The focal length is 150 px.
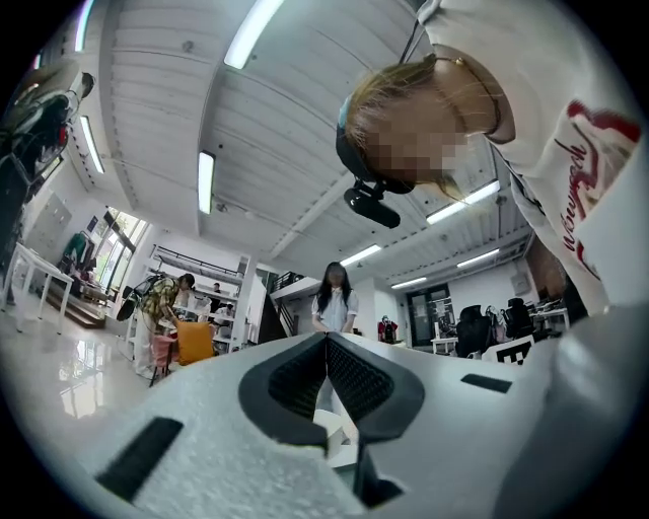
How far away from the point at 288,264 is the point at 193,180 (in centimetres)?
318.9

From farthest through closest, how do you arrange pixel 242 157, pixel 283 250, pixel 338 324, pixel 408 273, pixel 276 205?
pixel 408 273 > pixel 283 250 > pixel 276 205 > pixel 242 157 > pixel 338 324

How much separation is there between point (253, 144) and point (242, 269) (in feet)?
25.83

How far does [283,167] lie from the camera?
193.9 cm

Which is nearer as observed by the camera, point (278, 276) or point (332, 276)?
point (332, 276)

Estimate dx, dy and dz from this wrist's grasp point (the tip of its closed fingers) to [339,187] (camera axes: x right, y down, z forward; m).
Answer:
(0.195, -1.058, 1.927)

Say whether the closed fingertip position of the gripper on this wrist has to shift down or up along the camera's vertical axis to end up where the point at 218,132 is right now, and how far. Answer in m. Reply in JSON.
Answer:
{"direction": "up", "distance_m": 1.651}

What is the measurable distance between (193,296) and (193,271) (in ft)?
2.35

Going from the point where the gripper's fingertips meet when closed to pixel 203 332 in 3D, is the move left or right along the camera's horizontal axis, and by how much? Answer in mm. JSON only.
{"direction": "left", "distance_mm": 1284}

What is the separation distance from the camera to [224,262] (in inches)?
304.25

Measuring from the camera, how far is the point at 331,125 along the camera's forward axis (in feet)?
4.65

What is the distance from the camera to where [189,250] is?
6520mm

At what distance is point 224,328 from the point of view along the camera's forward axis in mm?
2645

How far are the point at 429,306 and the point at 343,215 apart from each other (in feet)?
17.99

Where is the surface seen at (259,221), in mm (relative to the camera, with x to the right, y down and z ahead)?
(-1369, -767, 3004)

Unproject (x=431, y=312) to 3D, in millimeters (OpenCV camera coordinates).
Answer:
(4301, 2207, 5259)

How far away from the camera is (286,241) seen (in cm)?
338.2

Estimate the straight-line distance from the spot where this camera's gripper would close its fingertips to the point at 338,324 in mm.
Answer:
1207

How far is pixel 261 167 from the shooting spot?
1915 mm

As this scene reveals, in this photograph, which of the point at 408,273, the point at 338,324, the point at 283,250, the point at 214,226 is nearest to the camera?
the point at 338,324

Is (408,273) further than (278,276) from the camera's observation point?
No

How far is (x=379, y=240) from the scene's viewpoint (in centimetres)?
342.9

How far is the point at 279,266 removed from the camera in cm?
440.7

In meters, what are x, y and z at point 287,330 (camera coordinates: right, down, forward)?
(-1.762, 3.452, 6.732)

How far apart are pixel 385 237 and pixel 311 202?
1.86m

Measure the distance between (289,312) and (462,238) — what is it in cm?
752.0

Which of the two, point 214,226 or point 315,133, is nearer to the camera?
point 315,133
